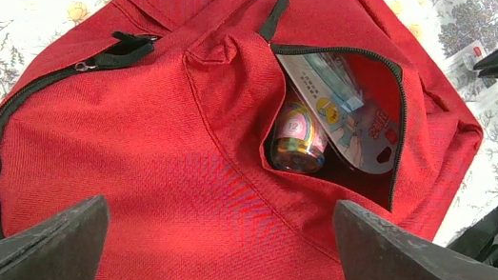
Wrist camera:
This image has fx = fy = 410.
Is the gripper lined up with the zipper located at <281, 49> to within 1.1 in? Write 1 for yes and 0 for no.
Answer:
0
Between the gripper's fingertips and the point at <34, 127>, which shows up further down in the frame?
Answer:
The gripper's fingertips are further down in the frame.
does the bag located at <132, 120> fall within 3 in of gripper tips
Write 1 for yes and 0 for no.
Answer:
0
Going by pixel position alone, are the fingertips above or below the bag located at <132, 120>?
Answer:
In the picture, the fingertips are below the bag located at <132, 120>.
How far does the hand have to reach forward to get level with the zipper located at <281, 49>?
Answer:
Around 6.0 in forward.
